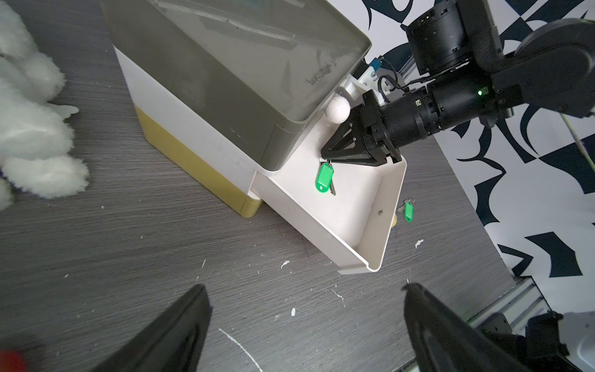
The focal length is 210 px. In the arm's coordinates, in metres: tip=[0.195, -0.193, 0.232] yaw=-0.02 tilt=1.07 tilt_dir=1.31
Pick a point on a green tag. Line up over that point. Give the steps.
Green tag: at (325, 173)
Spot straight below the gripper: (234, 309)
Gap right in the image ~ 0.093 m
Gap up in the image ~ 0.165 m
Image right, in the arm's axes = (cos(yaw), sin(yaw)) = (cos(-0.02), sin(-0.02)) = (1.000, -0.020)
Image up, in the arm's axes = (-sin(yaw), cos(yaw)) = (0.020, 1.000)
Move = gap right * image right + gap up * image up = 0.093 * (1.000, -0.020) + 0.165 * (0.020, 1.000) = (0.096, 0.163) m
New position = tip + move = (0.195, -0.193) + (0.096, 0.163) = (0.291, -0.030) m
Distance to move = sqrt(0.096**2 + 0.163**2) = 0.189 m
Lined up already (within 0.02 m)? 0.189 >= 0.02, so no
